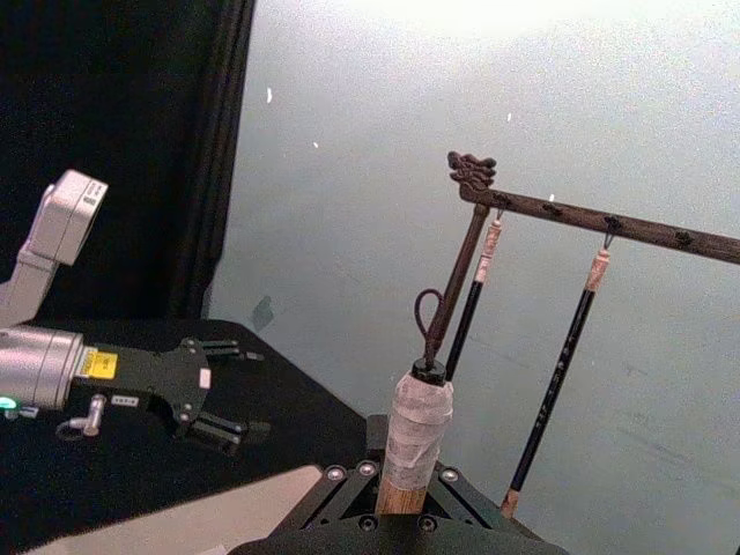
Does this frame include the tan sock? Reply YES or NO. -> NO.
What's the depth to the wall at (485,22), in cm? Round it. (Use n/a if it's out of view.) -> 56 centimetres.
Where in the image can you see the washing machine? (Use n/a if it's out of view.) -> n/a
